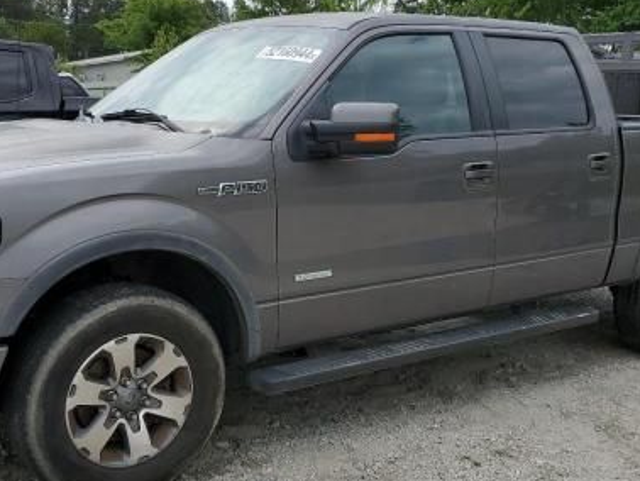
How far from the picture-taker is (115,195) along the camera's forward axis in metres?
3.25

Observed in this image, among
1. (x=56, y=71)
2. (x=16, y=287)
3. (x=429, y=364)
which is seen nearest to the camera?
(x=16, y=287)

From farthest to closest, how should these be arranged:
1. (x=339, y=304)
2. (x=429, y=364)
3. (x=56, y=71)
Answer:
(x=56, y=71) → (x=429, y=364) → (x=339, y=304)

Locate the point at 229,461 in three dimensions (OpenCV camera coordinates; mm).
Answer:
(-389, 948, 3819)

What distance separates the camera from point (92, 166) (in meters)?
3.24

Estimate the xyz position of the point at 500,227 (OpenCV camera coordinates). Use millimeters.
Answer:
(881, -61, 4437)

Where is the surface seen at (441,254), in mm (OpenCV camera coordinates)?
(565, 68, 4223)

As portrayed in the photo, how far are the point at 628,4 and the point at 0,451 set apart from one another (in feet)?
124

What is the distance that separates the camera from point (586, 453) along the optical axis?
4050 millimetres

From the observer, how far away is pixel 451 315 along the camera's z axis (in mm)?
4405

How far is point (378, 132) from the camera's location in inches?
142

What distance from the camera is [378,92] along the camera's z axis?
4094mm

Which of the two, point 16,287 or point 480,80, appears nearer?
point 16,287

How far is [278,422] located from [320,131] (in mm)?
1497

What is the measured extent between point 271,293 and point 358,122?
0.77 meters

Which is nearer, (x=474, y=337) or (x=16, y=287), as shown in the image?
(x=16, y=287)

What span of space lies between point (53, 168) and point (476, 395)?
8.59 feet

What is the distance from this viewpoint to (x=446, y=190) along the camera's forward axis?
165 inches

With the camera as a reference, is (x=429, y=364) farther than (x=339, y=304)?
Yes

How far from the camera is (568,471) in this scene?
151 inches

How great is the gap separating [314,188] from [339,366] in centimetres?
77

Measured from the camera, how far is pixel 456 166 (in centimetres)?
423

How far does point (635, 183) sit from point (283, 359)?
2363 millimetres
